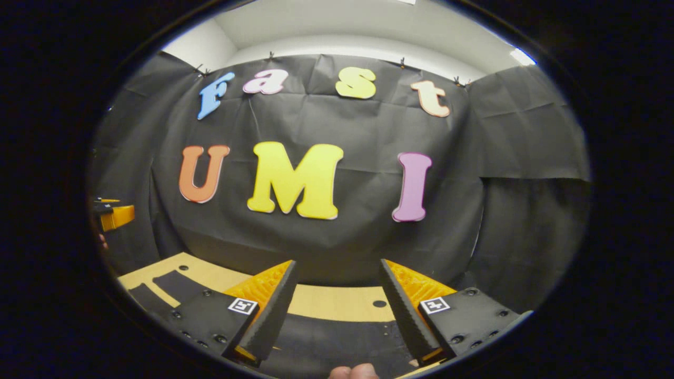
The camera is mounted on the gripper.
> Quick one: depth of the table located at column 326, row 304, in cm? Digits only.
48.3
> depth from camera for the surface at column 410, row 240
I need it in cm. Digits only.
62.7
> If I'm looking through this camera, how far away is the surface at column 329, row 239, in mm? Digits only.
602
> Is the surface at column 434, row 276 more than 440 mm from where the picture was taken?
yes
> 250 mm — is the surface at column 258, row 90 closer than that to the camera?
no
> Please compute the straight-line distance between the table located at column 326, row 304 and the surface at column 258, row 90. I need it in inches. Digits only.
42.7
